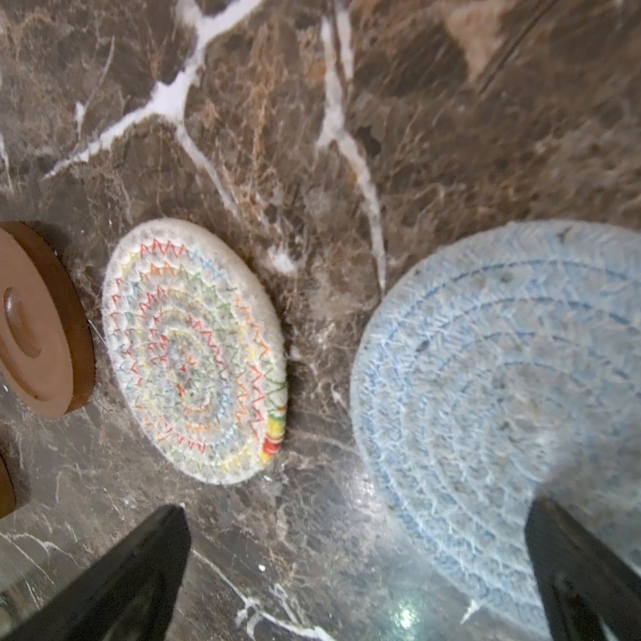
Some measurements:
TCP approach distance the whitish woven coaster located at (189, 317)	6.5 cm.
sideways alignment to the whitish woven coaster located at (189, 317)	6.4 cm left.
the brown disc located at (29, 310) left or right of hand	Left.
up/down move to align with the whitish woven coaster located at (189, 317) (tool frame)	2.5 cm up.
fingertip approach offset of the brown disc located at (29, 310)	12.4 cm.
